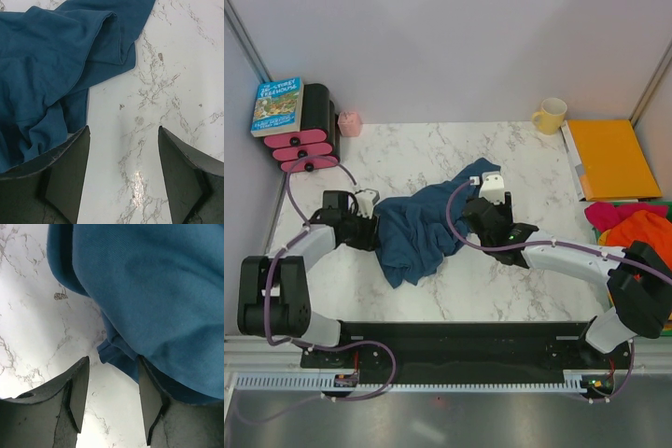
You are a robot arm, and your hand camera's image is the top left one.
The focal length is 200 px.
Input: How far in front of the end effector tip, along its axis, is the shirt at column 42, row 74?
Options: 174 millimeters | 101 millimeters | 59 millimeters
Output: 101 millimeters
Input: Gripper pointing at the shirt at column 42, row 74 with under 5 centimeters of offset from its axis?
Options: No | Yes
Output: No
